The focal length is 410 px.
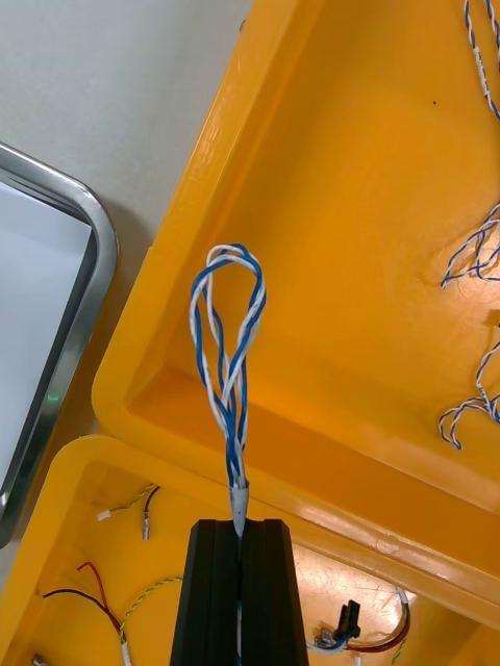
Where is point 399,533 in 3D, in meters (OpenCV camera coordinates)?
(0.083, 0.105, 0.212)

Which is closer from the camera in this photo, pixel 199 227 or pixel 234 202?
pixel 199 227

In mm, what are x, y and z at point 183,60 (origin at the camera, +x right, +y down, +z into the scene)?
(-31, -146, 218)

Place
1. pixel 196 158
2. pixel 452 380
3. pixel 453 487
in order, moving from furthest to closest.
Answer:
pixel 453 487, pixel 452 380, pixel 196 158

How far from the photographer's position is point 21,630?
0.258m

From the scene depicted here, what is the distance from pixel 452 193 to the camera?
0.226 meters

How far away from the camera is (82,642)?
32.0cm

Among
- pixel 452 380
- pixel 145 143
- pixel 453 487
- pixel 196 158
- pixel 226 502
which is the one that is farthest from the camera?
pixel 453 487

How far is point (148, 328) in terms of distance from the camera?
0.614 ft

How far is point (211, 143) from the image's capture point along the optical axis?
0.547ft

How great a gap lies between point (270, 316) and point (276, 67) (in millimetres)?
130

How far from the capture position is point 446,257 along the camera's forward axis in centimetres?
23.6

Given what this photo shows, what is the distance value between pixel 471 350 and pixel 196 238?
18.2cm

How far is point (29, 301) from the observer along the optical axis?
0.825 ft

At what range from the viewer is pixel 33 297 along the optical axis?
25.1 centimetres

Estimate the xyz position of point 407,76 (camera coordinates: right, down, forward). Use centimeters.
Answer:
(8.8, -13.5, 21.4)

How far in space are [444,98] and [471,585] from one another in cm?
26.0

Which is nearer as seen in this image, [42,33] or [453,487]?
[42,33]

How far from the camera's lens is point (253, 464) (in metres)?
0.208

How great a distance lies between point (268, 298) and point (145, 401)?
93 millimetres

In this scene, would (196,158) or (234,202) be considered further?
(234,202)

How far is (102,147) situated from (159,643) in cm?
35.9

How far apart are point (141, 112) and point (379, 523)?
255 millimetres
